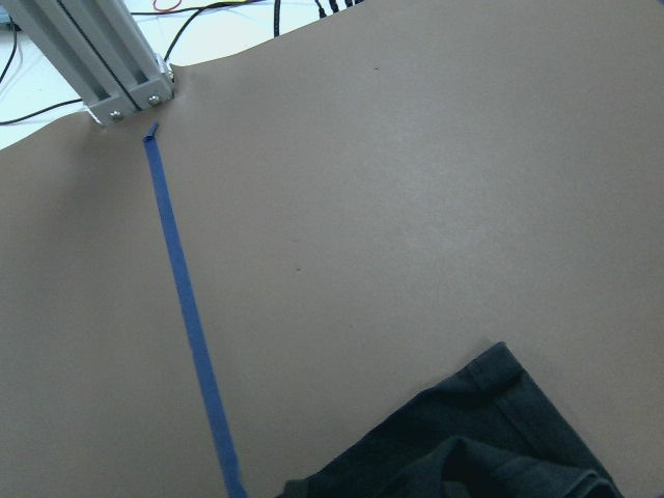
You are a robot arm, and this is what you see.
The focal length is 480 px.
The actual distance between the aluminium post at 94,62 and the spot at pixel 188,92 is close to 7.2 centimeters.
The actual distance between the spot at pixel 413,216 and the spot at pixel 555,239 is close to 8.5 centimeters.
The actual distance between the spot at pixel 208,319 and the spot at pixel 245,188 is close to 9.8 centimeters.
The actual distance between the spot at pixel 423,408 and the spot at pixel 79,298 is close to 23.6 centimeters.
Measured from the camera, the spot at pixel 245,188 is 34.2 centimeters away.
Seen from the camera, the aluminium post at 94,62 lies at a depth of 34.1 centimeters.
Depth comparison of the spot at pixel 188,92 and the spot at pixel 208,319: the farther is the spot at pixel 188,92.
